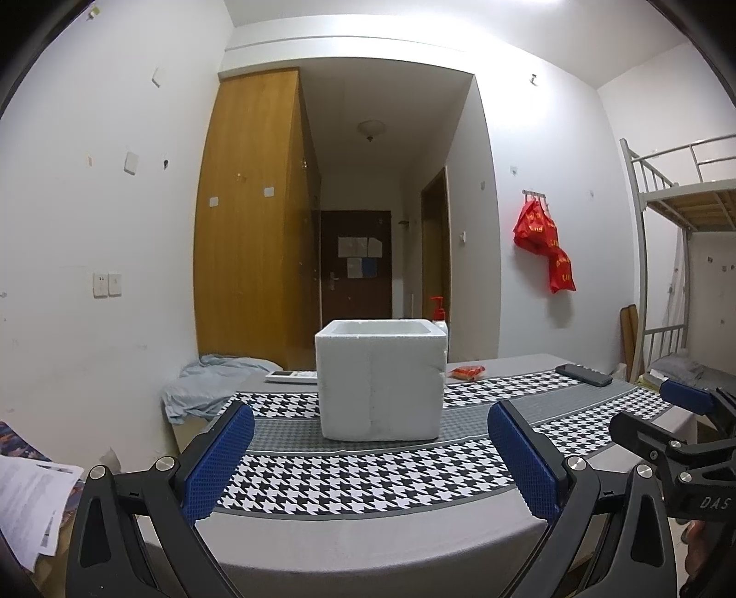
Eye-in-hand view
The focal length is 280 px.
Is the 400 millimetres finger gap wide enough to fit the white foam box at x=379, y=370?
Yes.

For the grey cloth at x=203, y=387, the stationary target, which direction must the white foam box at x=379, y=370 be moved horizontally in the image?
left

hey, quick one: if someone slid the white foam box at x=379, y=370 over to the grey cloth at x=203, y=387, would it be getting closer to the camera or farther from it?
farther

